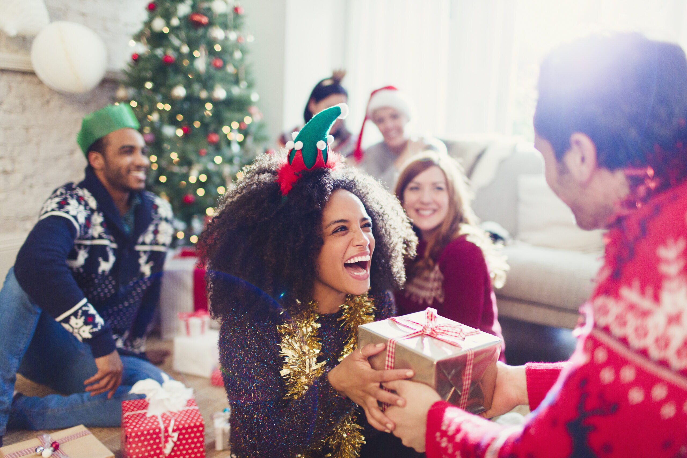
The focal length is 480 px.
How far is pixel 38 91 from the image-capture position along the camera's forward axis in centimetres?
332

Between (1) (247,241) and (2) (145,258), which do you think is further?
(2) (145,258)

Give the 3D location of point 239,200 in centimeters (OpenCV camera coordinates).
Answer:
(-30, -8, 140)

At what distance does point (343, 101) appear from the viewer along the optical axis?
133 inches

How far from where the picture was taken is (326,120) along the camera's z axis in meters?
1.29

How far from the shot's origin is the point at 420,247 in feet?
6.86

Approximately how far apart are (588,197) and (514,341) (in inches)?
90.3

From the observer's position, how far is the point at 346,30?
497cm

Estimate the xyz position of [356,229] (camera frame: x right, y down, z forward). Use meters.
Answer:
(0.04, 0.00, 1.36)

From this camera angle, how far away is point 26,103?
3.26m

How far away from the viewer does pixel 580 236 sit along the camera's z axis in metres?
2.91

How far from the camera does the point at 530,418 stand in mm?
801

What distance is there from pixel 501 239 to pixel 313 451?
1962mm

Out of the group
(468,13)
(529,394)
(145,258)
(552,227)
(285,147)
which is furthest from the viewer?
(468,13)

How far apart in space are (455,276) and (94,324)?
1437 mm

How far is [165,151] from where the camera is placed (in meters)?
3.39

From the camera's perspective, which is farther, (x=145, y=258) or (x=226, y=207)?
(x=145, y=258)

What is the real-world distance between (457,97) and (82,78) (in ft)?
9.67

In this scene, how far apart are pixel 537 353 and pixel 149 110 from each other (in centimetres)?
298

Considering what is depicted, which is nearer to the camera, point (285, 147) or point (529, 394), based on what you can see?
point (529, 394)

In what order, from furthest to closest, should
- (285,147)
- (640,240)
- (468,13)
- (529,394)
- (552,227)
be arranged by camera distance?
(468,13), (552,227), (285,147), (529,394), (640,240)

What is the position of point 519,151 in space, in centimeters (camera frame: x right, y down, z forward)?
(122, -54, 336)

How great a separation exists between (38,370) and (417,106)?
3511mm
